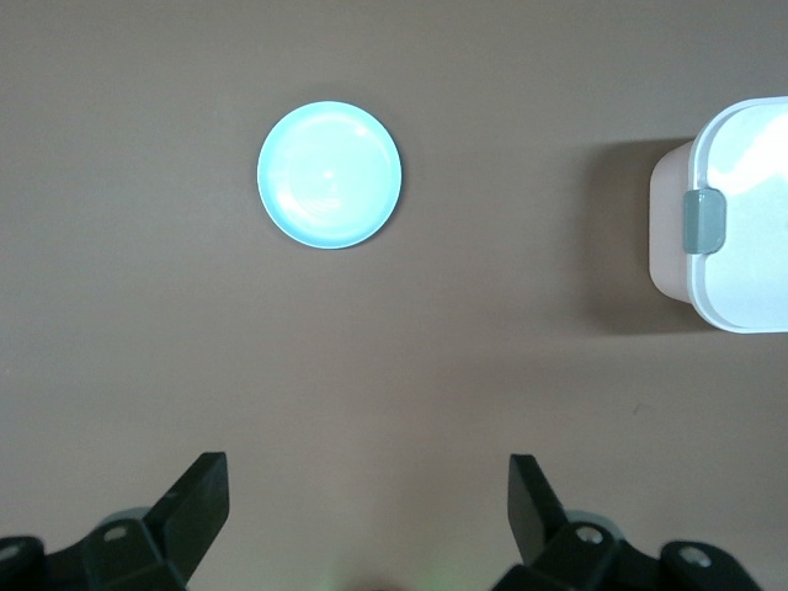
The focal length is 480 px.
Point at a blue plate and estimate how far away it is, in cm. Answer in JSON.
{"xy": [330, 174], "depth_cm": 62.1}
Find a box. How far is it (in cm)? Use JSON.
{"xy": [728, 223], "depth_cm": 48.0}
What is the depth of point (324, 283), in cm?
64.5
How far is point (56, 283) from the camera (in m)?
0.646
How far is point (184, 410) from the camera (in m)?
0.667
